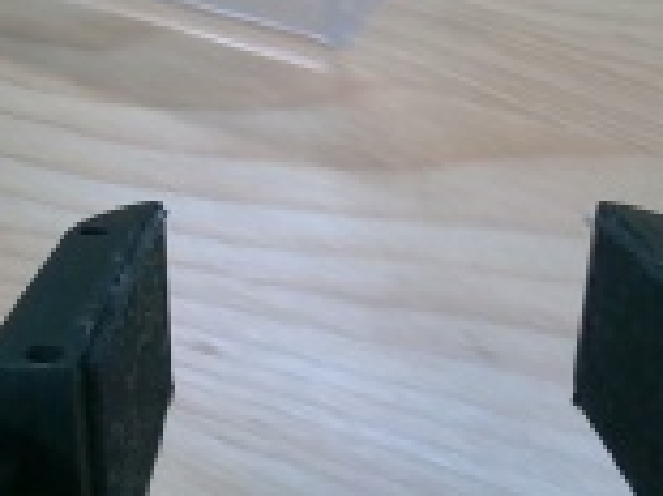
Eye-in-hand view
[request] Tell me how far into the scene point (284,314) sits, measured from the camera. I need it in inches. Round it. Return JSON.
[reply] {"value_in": 6}
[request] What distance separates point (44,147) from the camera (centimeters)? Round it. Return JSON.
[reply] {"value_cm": 19}
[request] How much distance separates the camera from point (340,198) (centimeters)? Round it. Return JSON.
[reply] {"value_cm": 18}
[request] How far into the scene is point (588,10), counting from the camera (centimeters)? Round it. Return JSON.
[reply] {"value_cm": 20}
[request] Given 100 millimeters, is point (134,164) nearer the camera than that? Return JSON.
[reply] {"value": false}
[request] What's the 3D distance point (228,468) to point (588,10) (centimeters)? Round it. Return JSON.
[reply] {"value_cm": 13}
